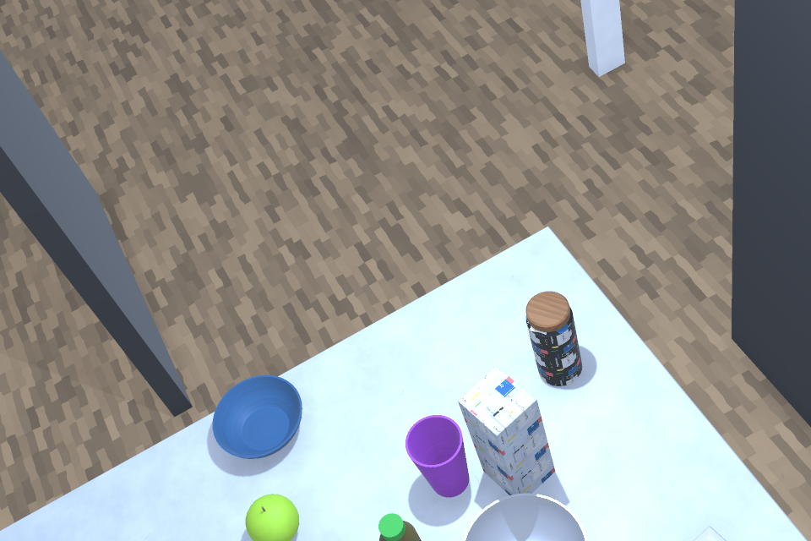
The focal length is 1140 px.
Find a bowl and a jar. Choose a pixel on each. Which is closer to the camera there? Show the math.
Bowl: at (258, 417), depth: about 161.7 cm
Jar: at (553, 338), depth: about 144.4 cm
Compare the depths: 144.4 < 161.7
Closer: jar
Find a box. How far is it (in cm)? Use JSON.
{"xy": [508, 433], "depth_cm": 132.4}
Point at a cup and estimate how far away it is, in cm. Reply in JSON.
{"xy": [437, 448], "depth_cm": 148.1}
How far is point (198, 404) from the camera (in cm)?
244.2
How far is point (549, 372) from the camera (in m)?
1.513
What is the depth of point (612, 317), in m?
1.590
